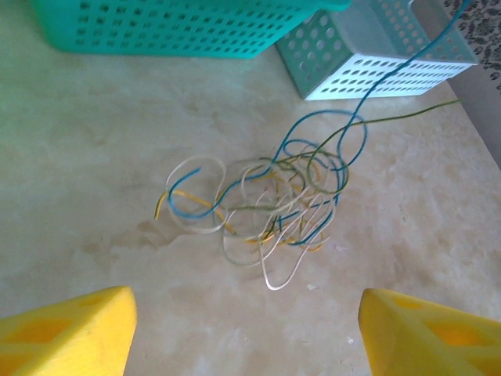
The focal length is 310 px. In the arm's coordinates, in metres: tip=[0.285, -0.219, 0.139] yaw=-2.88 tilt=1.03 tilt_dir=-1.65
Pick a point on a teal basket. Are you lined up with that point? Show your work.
Teal basket: pixel (199, 27)
Where the gripper would land if lowered vertically: (150, 326)
Gap right in the image ~ -0.006 m, after correcting for the viewing angle (in raw pixels, the point is right of the landing spot)
Gap up in the image ~ 0.216 m
Image right, in the arm's axes = (cos(yaw), sin(yaw)) = (cos(-2.88), sin(-2.88)) = (-0.966, -0.259)
Image up, in the arm's axes = (-sin(yaw), cos(yaw)) = (0.259, -0.966)
Move = gap right * image right + gap up * image up = -0.006 * (-0.966, -0.259) + 0.216 * (0.259, -0.966) = (0.062, -0.207) m
Goal = tip + move = (0.285, -0.219) + (0.062, -0.207) = (0.347, -0.426) m
Distance to move = sqrt(0.062**2 + (-0.207)**2) = 0.216 m
Lined up (within 0.02 m)? 0.216 >= 0.02, so no
